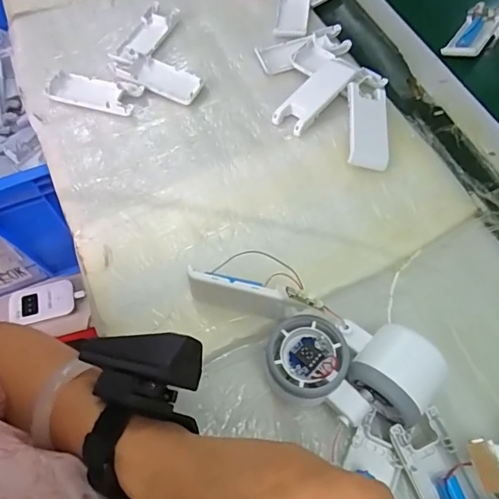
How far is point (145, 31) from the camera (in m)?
0.543
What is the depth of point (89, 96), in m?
0.500
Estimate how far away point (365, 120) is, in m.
0.462
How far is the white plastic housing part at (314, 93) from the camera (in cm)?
48.3
